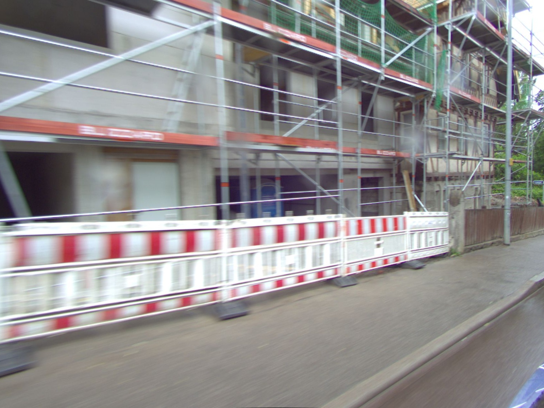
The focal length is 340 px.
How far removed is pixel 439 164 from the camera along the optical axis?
42.2 ft

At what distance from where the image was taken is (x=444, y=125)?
1214 cm

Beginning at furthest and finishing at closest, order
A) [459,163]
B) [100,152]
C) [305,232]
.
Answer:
[459,163] > [100,152] > [305,232]

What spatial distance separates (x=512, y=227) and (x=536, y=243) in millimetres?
821

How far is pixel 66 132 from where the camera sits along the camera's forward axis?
428cm

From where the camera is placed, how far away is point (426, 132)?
12164 millimetres

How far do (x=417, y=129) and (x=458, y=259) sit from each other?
19.8 feet

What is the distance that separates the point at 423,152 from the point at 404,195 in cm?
212

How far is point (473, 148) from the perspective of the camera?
1497 cm

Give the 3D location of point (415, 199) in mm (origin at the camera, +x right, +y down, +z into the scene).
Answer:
(4824, -139, 11195)

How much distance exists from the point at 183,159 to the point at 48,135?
10.3 feet

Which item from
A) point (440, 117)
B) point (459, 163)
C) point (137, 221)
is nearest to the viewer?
point (137, 221)

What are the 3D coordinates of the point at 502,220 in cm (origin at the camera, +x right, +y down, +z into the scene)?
(713, 48, 1030)

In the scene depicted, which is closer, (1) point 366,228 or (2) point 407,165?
(1) point 366,228

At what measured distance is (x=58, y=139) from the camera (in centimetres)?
473

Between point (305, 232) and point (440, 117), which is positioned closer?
point (305, 232)

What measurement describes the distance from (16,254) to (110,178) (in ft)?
12.4

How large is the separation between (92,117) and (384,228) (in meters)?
5.25

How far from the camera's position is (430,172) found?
1240 cm

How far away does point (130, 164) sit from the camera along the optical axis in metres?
6.66

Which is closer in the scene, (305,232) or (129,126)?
(305,232)

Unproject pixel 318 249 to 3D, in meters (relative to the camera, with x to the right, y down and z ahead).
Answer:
(1.58, 1.46, 11.31)

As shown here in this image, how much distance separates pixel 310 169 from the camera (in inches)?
407
